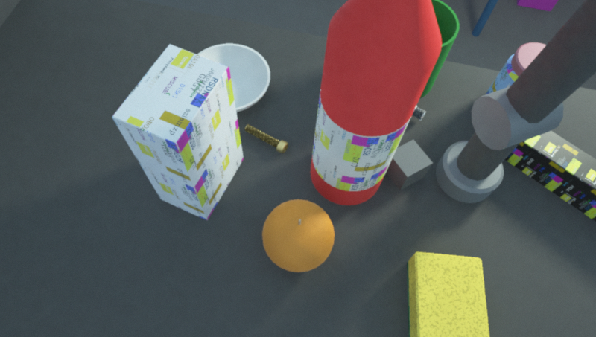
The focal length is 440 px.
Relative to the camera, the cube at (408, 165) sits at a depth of 0.52 m.
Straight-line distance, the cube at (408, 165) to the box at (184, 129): 0.27 m.
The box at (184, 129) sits 0.37 m from the camera.
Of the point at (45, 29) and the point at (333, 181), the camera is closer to the point at (333, 181).
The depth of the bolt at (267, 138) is 0.56 m.
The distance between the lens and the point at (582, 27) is 0.31 m.
